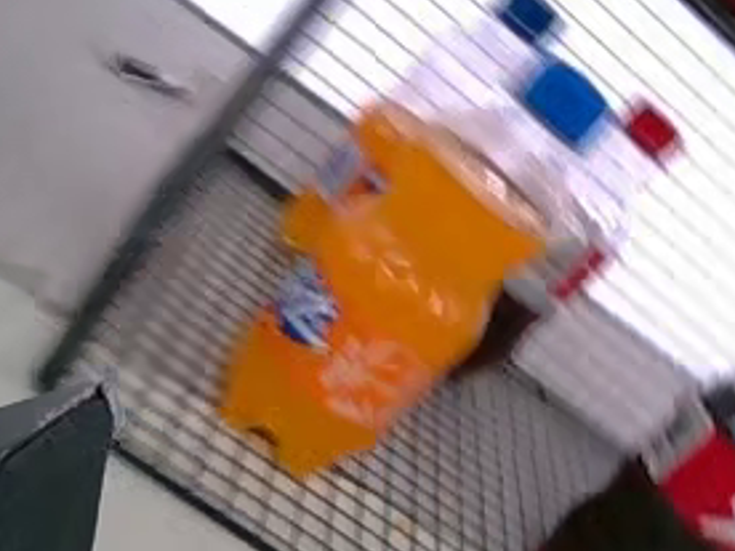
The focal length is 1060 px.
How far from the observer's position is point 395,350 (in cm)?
33.9

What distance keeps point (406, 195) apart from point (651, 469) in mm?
152

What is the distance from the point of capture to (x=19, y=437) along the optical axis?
0.082 meters

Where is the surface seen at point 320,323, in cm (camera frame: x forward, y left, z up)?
(34.1, 1.5, -1.6)

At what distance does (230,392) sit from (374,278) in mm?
68

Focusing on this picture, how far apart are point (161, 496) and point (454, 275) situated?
0.112 metres

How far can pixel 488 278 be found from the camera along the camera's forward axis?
334 mm

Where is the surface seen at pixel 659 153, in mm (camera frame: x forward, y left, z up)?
(469, -128, 54)

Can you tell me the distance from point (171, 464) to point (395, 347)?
7.9cm

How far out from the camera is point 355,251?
0.341m

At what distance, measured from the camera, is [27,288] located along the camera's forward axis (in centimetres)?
33.9

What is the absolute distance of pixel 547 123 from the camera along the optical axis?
1.064ft

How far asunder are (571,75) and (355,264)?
8.8cm

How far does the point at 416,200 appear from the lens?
1.093 ft

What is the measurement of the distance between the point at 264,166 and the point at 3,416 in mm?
443

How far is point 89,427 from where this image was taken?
0.100 m

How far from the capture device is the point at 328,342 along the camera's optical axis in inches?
13.45

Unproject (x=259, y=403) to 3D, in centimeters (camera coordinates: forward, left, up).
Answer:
(35.7, 3.7, -4.4)
